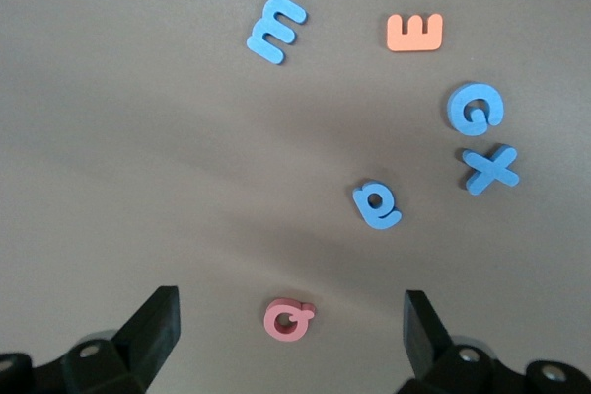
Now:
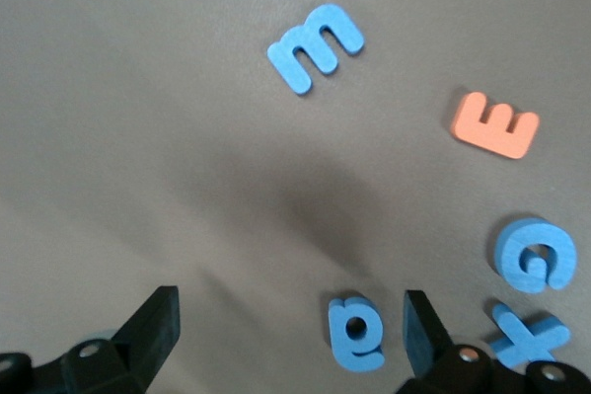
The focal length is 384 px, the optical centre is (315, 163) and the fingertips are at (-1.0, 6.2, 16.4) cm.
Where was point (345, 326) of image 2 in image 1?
[367, 202]
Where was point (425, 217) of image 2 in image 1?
[394, 111]
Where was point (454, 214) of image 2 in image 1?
[412, 102]
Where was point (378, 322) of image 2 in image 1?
[387, 192]
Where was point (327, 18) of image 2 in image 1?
[275, 6]
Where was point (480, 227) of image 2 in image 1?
[432, 104]
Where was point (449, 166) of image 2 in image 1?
[396, 71]
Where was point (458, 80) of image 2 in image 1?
[379, 11]
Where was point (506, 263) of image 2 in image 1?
[457, 120]
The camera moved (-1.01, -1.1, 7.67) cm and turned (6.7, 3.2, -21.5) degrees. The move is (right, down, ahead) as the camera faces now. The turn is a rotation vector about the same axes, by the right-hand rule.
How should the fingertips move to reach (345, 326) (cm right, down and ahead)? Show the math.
In image 1: (367, 202)
Lens distortion: small
With the camera's turn undone = (367, 202) rotated by (-6.7, -3.2, 21.5) degrees = (320, 260)
Parallax in y = 260 − 326 = -66 px
Pixels from centre = 260 − 163 = 97 px
Depth = (focal length × move down − pixels from centre × move ahead) ÷ parallax = (384 × (-1.1) − 97 × 7.67) ÷ (-66) = (-422.4 − 743.99) ÷ (-66) = -1166.39 ÷ (-66) = 17.7 cm
Right of the camera = (x − centre x) × depth ÷ focal length = (345 − 315) × 17.7 ÷ 384 = 1.4 cm
Down from the camera = (y − centre y) × depth ÷ focal length = (326 − 163) × 17.7 ÷ 384 = 7.5 cm
Offset = (right, down, depth) − fingertips = (1.4, 7.5, 17.7) − (-1.0, 6.2, 16.4) = (2.4, 1.3, 1.3) cm
If I closed now, would that point be between the fingertips? maybe
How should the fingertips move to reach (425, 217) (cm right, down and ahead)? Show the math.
In image 1: (394, 111)
Lens distortion: small
With the camera's turn undone = (394, 111) rotated by (-6.7, -3.2, 21.5) degrees = (377, 184)
Parallax in x = 377 − 425 = -48 px
Pixels from centre = 377 − 315 = 62 px
Depth = (focal length × move right − pixels from centre × move ahead) ÷ parallax = (384 × (-1.01) − 62 × 7.67) ÷ (-48) = (-387.84 − 475.54) ÷ (-48) = -863.38 ÷ (-48) = 18.0 cm
Right of the camera = (x − centre x) × depth ÷ focal length = (425 − 315) × 18.0 ÷ 384 = 5.2 cm
Down from the camera = (y − centre y) × depth ÷ focal length = (217 − 163) × 18.0 ÷ 384 = 2.5 cm
Offset = (right, down, depth) − fingertips = (5.2, 2.5, 18.0) − (-1.0, 6.2, 16.4) = (6.2, -3.7, 1.6) cm
If I closed now, would that point be between the fingertips? no
